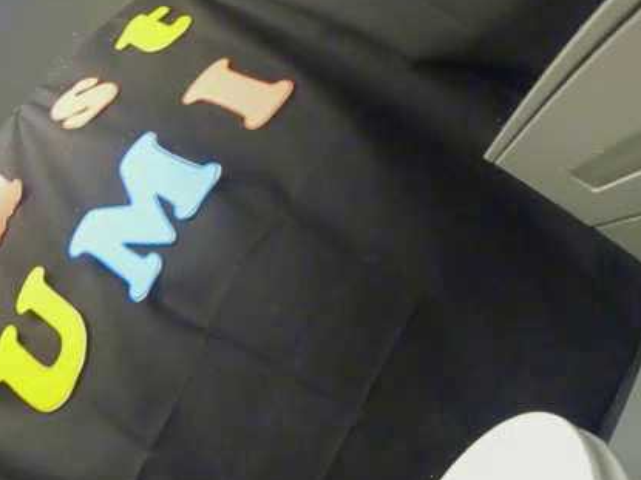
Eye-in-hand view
Query: What depth does the camera see pixel column 377, row 323 at?
Result: 42.5 inches
Query: So which is further, pixel column 433, row 150 or pixel column 195, row 445?
Result: Pixel column 433, row 150
Query: What distance is there between pixel column 430, row 272 and pixel column 247, row 306?
Result: 16.2 inches
Query: Find the real distance, not the image one, between pixel column 476, row 125 and pixel column 433, row 135.
Result: 4.3 inches
Query: camera to pixel column 433, row 135 distance pls
Result: 48.6 inches
Query: Distance from camera to pixel column 476, row 125: does it exceed 20 inches?
Result: Yes
Query: Work out how far pixel column 430, row 272 is from the camera's viewpoint.
Result: 43.8 inches
Query: Estimate, in the real 3D scene, the distance from pixel column 195, row 445 to pixel column 433, row 150.
Result: 37.0 inches
